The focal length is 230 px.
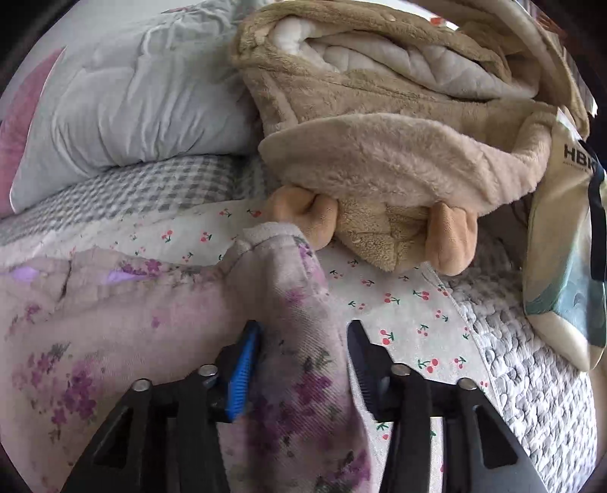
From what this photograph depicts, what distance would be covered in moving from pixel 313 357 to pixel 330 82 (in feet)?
1.283

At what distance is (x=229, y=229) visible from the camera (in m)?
0.263

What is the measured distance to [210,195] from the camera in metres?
0.343

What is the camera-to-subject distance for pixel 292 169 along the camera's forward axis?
22.1cm

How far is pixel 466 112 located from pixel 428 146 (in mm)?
250

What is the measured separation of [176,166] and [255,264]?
39.4 centimetres

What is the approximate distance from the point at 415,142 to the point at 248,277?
6.16 inches

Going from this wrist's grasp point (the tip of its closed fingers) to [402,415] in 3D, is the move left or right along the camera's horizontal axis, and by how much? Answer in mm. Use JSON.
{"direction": "right", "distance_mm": 28}

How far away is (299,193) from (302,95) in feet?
0.725

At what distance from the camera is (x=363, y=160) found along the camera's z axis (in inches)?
6.46

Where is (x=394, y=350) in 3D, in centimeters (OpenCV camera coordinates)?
(6.8, 6.4, 15.9)

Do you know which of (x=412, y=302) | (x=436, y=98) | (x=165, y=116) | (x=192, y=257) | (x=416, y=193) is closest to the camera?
(x=416, y=193)

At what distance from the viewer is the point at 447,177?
0.151 meters

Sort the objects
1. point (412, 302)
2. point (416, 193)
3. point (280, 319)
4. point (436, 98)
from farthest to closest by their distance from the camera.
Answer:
point (436, 98)
point (412, 302)
point (416, 193)
point (280, 319)

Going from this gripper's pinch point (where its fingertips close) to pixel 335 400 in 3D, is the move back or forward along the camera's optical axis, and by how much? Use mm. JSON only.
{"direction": "back", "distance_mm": 44}

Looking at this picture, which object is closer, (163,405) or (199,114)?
(163,405)

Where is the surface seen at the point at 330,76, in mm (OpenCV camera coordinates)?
(42, -311, 287)

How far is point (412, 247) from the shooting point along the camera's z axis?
202 millimetres

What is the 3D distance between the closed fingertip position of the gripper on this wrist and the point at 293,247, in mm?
49

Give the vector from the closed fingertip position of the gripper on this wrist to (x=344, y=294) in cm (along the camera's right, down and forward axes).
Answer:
(3.5, -1.1, 7.8)

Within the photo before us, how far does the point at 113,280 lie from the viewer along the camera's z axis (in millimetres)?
155

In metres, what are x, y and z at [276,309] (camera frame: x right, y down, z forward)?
(-0.014, 0.023, 0.120)

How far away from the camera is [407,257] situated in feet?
0.681

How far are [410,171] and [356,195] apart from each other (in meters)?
0.051

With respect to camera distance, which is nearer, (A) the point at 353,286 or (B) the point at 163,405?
(B) the point at 163,405

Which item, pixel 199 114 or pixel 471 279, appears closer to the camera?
pixel 471 279

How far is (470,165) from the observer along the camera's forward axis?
0.453ft
